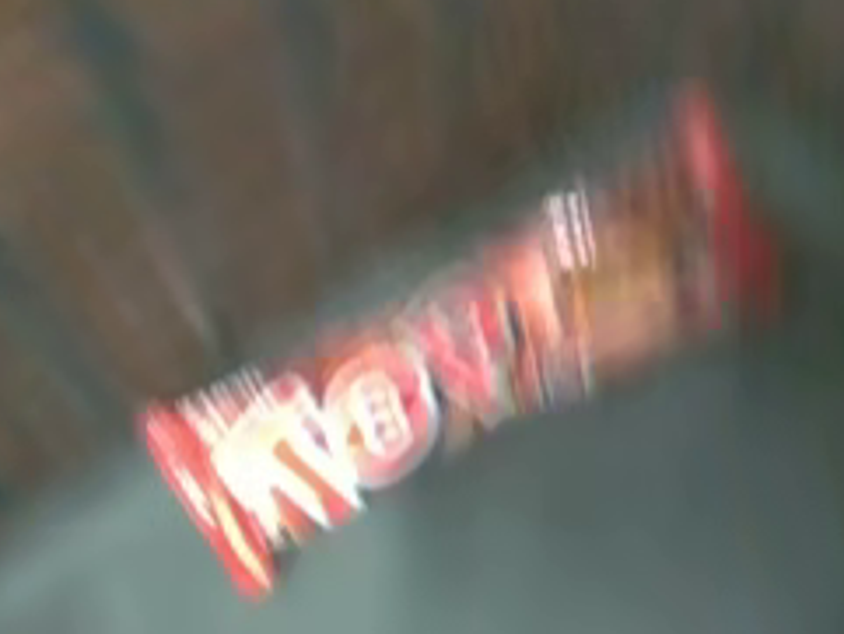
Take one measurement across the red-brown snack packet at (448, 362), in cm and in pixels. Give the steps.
Actual span ≈ 18.0 cm
Edge pixels: (191, 514), (743, 189)
Span in pixels = √((743 − 191)² + (514 − 189)²) = 641 px
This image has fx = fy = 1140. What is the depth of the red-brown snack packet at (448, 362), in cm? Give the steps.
Depth = focal length × actual span / span in pixels = 1140 × 18.0 / 641 = 32.0 cm
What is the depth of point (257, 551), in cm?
30.5
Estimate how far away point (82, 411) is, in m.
0.285
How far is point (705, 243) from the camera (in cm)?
31.7
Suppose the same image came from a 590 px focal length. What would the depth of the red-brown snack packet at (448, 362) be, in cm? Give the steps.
Depth = focal length × actual span / span in pixels = 590 × 18.0 / 641 = 16.6 cm
